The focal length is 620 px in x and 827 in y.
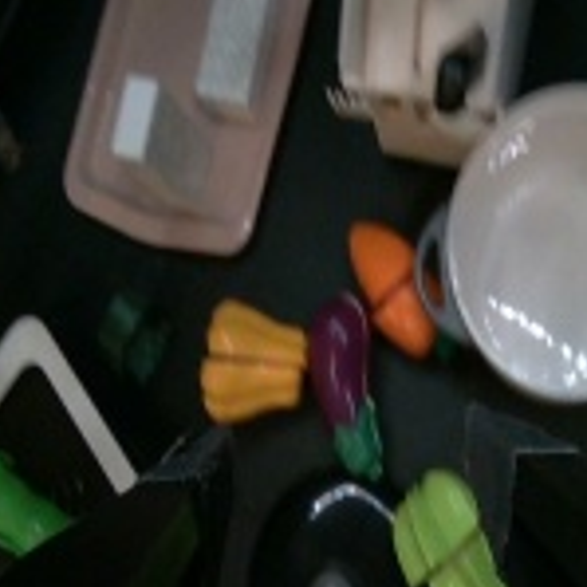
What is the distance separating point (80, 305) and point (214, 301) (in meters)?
0.103

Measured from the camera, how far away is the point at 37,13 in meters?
0.513

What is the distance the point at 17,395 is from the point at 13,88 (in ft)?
0.647

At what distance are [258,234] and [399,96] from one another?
0.475ft

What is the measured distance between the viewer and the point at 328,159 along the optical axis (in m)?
0.407

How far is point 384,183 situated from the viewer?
15.41 inches

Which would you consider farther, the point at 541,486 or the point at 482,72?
the point at 482,72

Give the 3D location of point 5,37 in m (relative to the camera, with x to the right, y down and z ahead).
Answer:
(-0.228, -0.152, 0.516)

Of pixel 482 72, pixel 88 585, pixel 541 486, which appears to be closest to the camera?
pixel 88 585

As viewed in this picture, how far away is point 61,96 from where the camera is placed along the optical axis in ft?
1.600

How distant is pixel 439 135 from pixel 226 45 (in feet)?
0.527

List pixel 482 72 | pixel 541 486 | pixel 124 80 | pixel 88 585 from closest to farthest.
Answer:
1. pixel 88 585
2. pixel 541 486
3. pixel 482 72
4. pixel 124 80

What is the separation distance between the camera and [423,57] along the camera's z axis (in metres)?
0.283

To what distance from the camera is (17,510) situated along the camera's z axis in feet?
1.243

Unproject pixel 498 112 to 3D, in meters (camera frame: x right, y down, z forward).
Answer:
(0.099, -0.066, 0.302)

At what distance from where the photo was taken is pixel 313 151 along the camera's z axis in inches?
16.22

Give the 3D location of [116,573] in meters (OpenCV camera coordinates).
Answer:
(-0.024, 0.029, 0.084)

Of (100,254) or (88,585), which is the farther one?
(100,254)

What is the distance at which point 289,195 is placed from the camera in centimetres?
41.1

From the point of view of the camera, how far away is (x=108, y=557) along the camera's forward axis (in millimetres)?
88

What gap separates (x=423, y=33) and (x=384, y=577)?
0.208 metres

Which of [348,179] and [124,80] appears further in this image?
[124,80]

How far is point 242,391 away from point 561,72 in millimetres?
238
